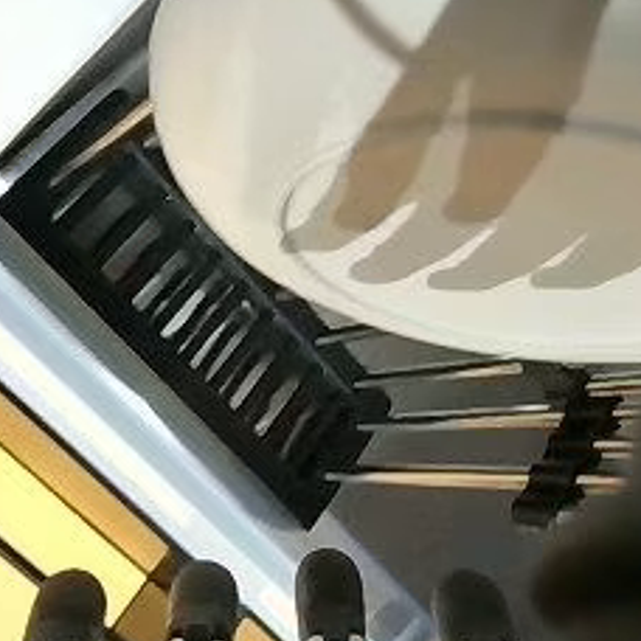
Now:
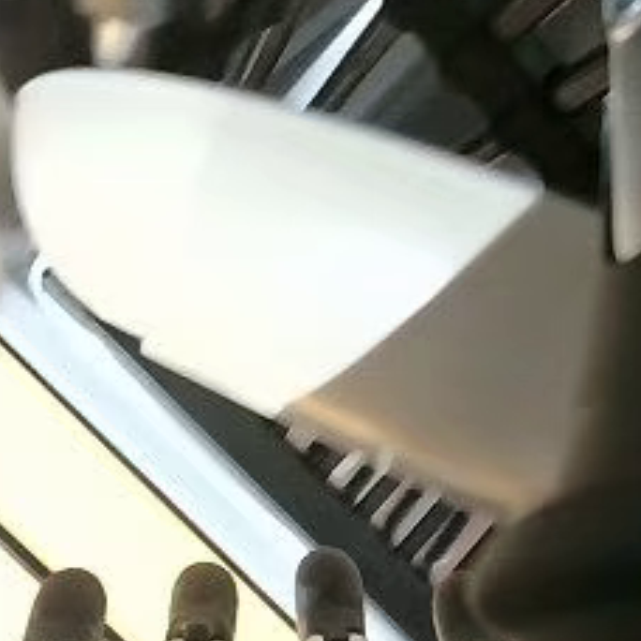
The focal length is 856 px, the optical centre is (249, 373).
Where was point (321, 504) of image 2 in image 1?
[189, 376]
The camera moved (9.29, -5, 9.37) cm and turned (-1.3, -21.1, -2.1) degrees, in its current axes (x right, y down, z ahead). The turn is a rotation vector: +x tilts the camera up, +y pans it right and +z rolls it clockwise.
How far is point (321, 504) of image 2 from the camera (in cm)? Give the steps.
Match in image 1: (189, 376)
Lens distortion: small
Without the rotation = (189, 376) rotated by (1.3, 21.1, 2.1) degrees = (512, 360)
Disparity in x = 512 - 321 = 191 px
Pixels from centre = 512 - 249 = 263 px
Depth = (focal length × move right - pixels from centre × move ahead) / disparity = (856 × 9.29 - 263 × 9.37) / 191 = (7952.24 - 2464.31) / 191 = 5487.93 / 191 = 28.7 cm
